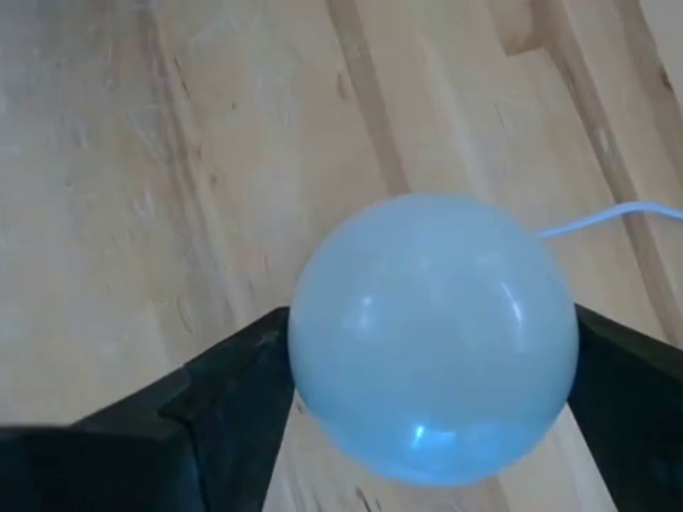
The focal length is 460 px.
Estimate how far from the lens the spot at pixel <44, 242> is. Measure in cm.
I'd estimate 24.7 cm.

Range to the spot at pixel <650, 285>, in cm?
Depth: 23.4 cm.

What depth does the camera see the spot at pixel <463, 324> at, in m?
Around 0.083 m.

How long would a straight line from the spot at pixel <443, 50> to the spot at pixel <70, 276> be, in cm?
Estimated: 23.0 cm.

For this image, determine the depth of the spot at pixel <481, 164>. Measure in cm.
Roughly 24.5 cm.

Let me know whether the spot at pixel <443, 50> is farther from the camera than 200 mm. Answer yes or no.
yes

